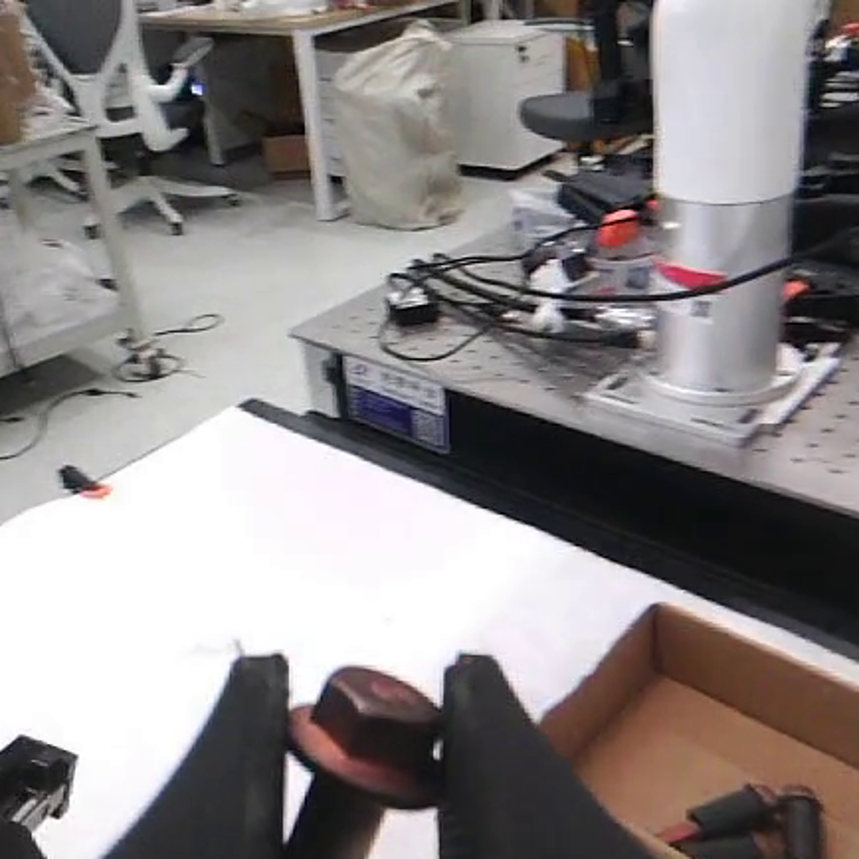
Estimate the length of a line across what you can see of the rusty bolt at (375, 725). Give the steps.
Real span: about 1.2 cm
Endpoints: (351, 785), (395, 679)
Span in the image = sqrt((395 - 351)^2 + (785 - 679)^2) = 115 px
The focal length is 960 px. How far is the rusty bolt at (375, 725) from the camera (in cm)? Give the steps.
Depth = focal length * real span / span in the image = 960 * 1.2 / 115 = 10.0 cm
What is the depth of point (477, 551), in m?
0.713
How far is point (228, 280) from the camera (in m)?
3.351
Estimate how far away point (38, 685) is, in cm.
64.0
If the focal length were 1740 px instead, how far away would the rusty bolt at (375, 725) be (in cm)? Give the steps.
Depth = focal length * real span / span in the image = 1740 * 1.2 / 115 = 18.2 cm
